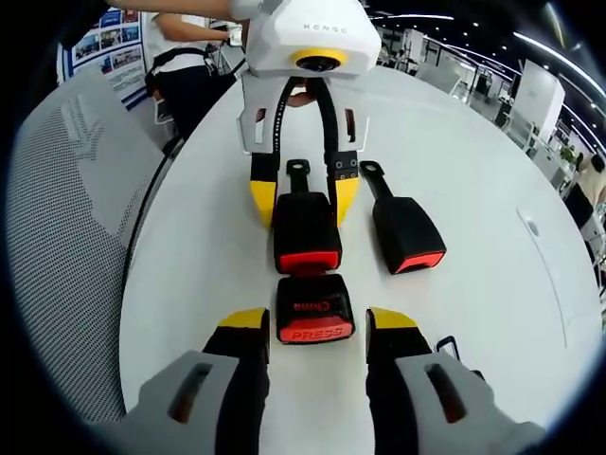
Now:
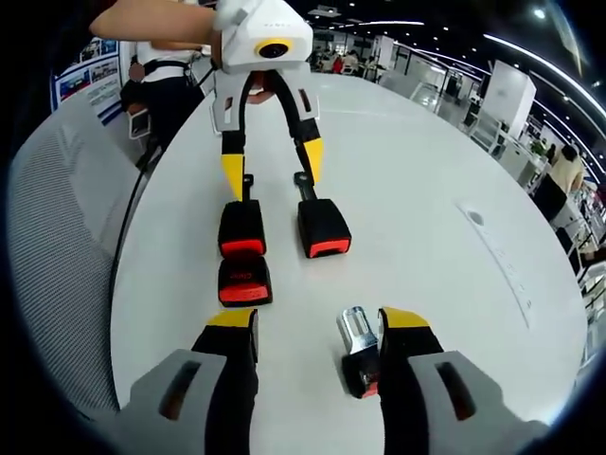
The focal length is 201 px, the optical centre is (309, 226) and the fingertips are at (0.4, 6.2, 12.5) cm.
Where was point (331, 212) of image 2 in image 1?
[419, 217]
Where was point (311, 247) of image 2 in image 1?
[402, 263]
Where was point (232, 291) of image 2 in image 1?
[301, 330]
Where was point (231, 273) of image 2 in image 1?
[298, 301]
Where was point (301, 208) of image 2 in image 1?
[383, 207]
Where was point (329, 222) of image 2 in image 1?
[417, 229]
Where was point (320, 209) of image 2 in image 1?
[404, 211]
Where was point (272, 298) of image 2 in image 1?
[353, 332]
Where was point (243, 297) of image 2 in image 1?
[318, 336]
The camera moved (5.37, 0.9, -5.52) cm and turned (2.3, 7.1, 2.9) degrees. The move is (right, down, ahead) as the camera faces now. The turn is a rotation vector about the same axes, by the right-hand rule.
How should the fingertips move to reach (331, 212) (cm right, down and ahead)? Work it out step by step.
Same point in image 1: (419, 217)
Lens distortion: too large to triangulate
Estimated depth ~ 23.1 cm
Right of the camera = (x - centre x) * depth / focal length = (331 - 309) * 23.1 / 201 = 2.5 cm
Down from the camera = (y - centre y) * depth / focal length = (212 - 226) * 23.1 / 201 = -1.6 cm
Offset = (right, down, depth) - fingertips = (2.5, -1.6, 23.1) - (0.4, 6.2, 12.5) = (2.1, -7.8, 10.6) cm
Is that point where the fingertips would close? no
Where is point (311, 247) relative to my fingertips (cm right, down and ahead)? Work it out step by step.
Same point in image 1: (402, 263)
Lens distortion: too large to triangulate
Estimated depth ~ 20.6 cm
Right of the camera = (x - centre x) * depth / focal length = (311 - 309) * 20.6 / 201 = 0.2 cm
Down from the camera = (y - centre y) * depth / focal length = (247 - 226) * 20.6 / 201 = 2.2 cm
Offset = (right, down, depth) - fingertips = (0.2, 2.2, 20.6) - (0.4, 6.2, 12.5) = (-0.2, -4.0, 8.1) cm
Is that point where the fingertips would close? no
